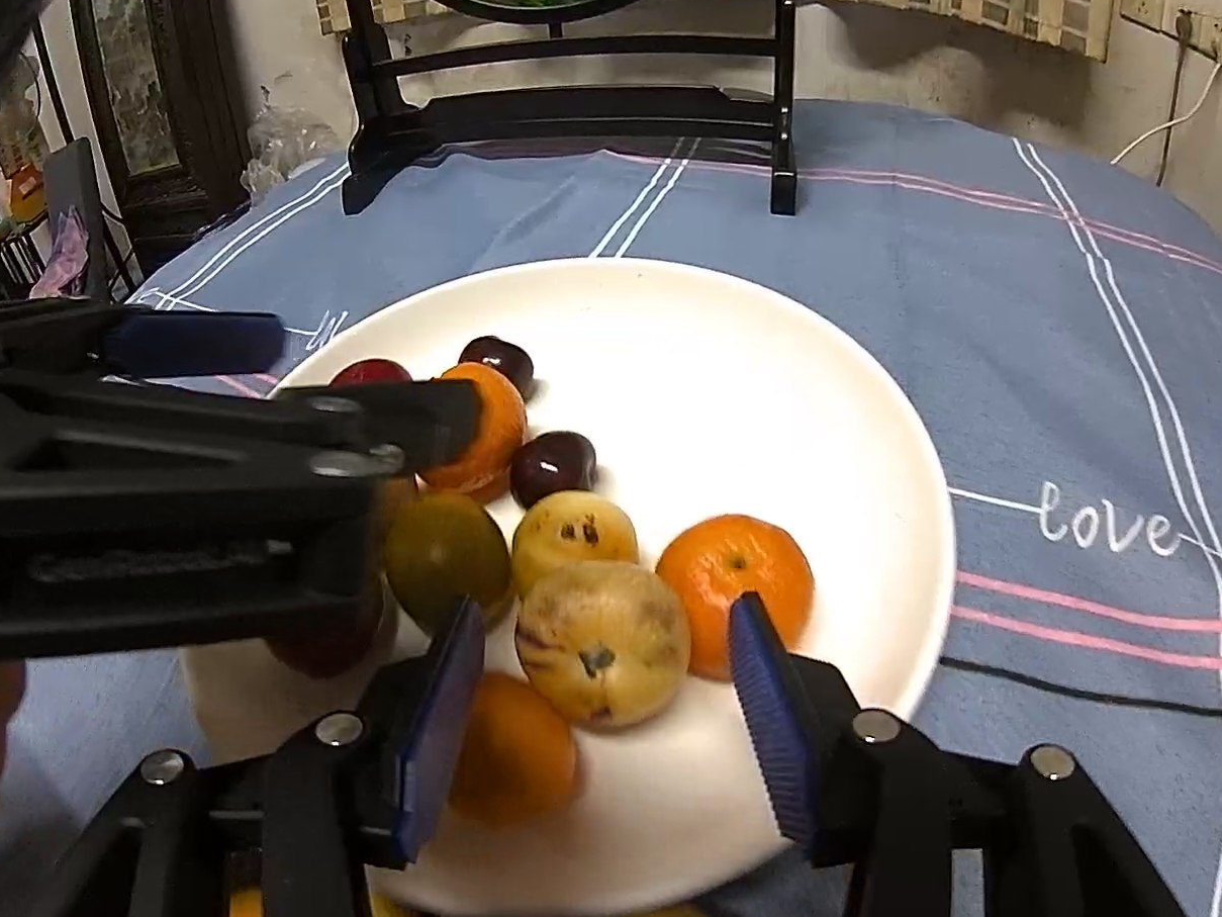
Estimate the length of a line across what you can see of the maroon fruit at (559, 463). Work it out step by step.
Real size: about 2.9 cm
Opposite edges: (509, 478), (594, 453)
Size in the image = sqrt((594 - 509)^2 + (478 - 453)^2) = 89 px
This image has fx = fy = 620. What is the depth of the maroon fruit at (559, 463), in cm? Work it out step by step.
Depth = focal length * real size / size in the image = 620 * 2.9 / 89 = 20.2 cm
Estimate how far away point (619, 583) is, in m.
0.145
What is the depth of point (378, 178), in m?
0.471
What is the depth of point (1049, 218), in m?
0.333
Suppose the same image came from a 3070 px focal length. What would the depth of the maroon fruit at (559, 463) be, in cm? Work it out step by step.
Depth = focal length * real size / size in the image = 3070 * 2.9 / 89 = 100.0 cm
